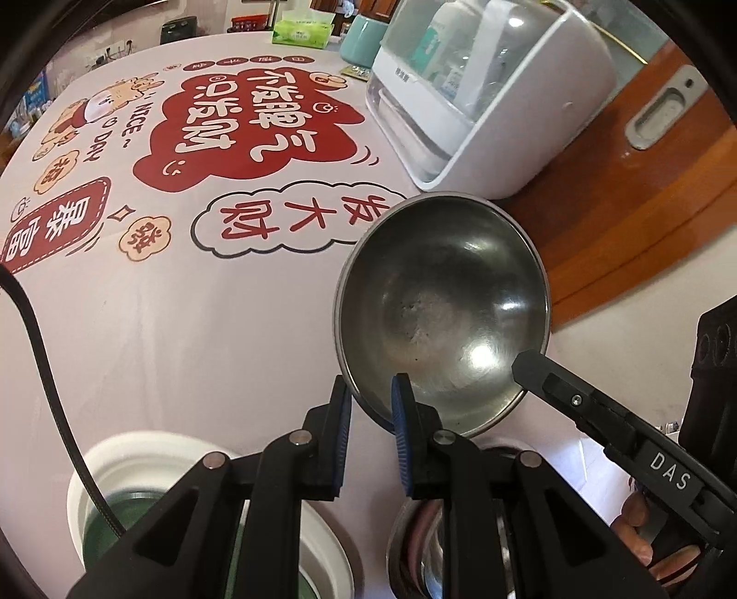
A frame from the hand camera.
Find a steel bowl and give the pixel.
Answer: [441, 314]
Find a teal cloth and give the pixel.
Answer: Not in this picture
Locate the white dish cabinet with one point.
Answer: [484, 92]
